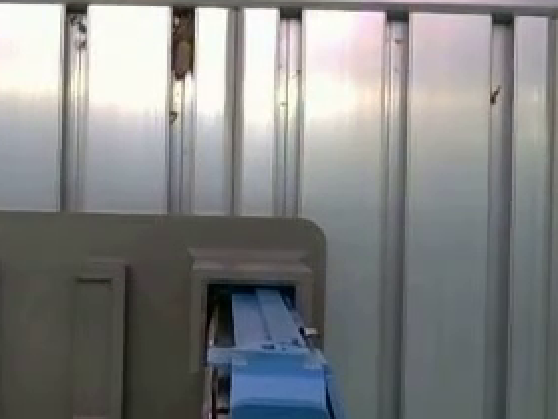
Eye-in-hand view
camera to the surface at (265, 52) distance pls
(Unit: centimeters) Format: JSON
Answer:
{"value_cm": 29.2}
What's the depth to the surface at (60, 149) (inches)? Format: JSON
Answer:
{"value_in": 11.3}
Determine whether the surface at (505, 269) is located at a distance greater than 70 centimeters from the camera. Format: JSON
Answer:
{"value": false}
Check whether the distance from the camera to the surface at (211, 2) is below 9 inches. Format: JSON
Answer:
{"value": false}
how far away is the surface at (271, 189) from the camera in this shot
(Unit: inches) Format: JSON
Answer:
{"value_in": 11.6}
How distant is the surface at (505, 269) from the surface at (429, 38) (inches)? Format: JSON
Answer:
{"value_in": 3.6}
